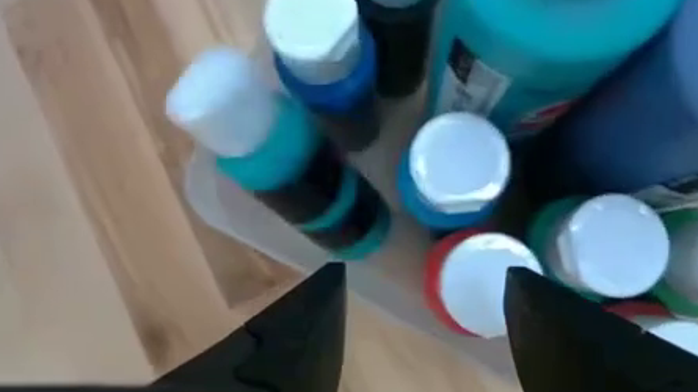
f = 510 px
I need to know which of the spot at x=508, y=203 and the spot at x=483, y=148 is farther from the camera. -> The spot at x=508, y=203 is farther.
Depth reading at the spot at x=571, y=361 in inches? -> Roughly 2.9 inches.
Which would the camera see as farther away: the spot at x=201, y=301 or the teal bottle located at x=276, y=157? -> The more distant is the spot at x=201, y=301.
